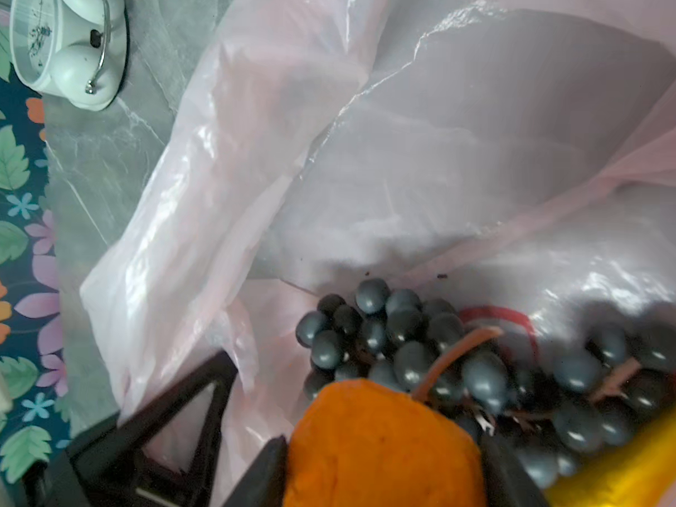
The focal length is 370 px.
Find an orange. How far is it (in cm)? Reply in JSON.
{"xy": [384, 505], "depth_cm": 7.2}
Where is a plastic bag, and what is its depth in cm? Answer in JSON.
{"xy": [510, 164], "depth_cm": 19.0}
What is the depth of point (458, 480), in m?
0.079
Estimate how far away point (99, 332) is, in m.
0.158
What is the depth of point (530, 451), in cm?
15.3
